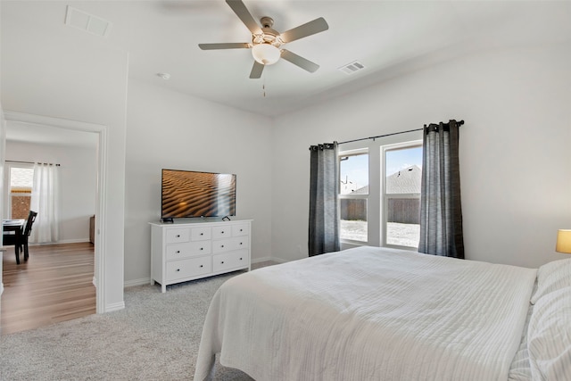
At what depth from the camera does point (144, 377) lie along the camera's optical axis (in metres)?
1.80

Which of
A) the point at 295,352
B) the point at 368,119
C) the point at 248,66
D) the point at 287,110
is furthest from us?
the point at 287,110

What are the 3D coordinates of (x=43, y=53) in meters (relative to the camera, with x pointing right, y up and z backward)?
(-2.29, 1.30, -2.57)

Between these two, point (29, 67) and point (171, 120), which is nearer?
point (29, 67)

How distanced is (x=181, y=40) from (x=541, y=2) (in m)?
3.06

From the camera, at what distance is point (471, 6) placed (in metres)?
2.15

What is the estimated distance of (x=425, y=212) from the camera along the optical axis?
122 inches

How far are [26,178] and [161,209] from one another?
520cm

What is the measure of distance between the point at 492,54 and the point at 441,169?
1.25 m

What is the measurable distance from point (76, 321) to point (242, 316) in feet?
7.05

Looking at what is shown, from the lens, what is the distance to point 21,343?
2.18 meters

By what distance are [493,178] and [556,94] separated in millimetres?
889

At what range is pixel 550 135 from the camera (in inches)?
98.5

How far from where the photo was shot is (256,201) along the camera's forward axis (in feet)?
16.5

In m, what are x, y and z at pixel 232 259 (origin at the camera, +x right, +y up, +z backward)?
(-0.81, -1.05, -4.16)

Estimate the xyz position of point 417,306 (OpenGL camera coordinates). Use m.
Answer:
(0.63, -0.56, -1.30)

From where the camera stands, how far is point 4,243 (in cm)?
491

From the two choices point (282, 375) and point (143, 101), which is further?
point (143, 101)

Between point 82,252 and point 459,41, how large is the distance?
7344 millimetres

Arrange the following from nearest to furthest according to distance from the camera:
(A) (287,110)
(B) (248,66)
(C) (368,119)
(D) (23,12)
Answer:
(D) (23,12) < (B) (248,66) < (C) (368,119) < (A) (287,110)

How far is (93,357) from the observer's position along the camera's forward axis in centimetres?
203

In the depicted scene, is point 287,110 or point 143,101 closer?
point 143,101

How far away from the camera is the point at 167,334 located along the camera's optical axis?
7.77ft
